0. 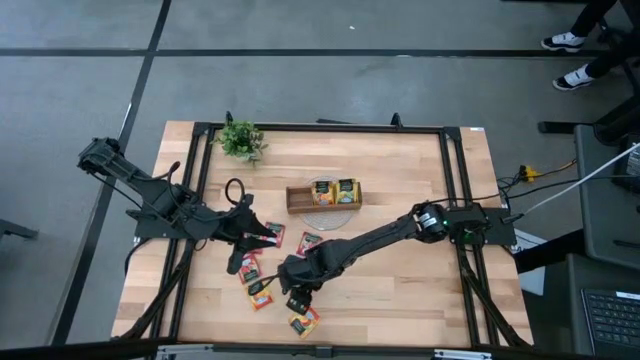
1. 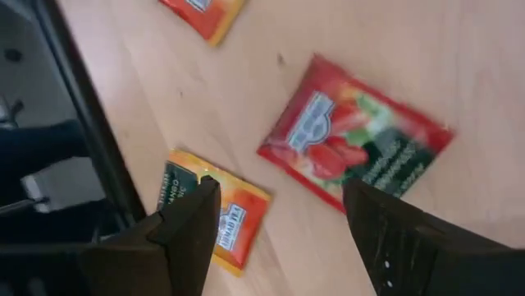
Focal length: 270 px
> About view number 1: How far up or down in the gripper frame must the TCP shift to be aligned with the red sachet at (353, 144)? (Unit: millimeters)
up 8 millimeters
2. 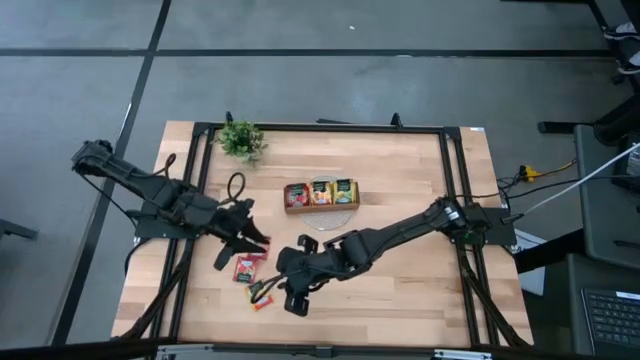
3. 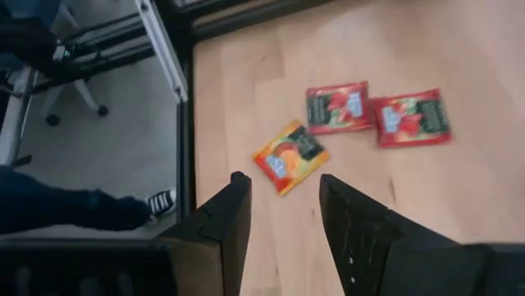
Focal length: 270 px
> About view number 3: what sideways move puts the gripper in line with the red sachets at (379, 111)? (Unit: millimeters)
right 130 millimeters
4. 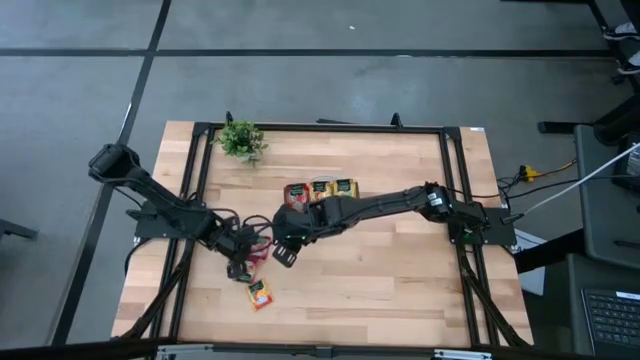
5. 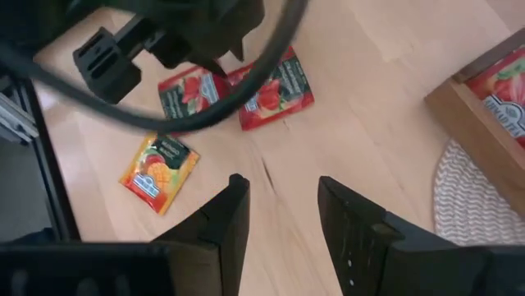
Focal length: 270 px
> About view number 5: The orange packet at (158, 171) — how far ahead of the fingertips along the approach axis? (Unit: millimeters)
160 millimeters
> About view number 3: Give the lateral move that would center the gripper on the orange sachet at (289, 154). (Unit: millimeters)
right 23 millimeters
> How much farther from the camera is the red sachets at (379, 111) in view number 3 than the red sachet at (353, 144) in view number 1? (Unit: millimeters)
179 millimeters
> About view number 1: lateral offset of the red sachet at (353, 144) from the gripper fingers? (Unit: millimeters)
right 38 millimeters
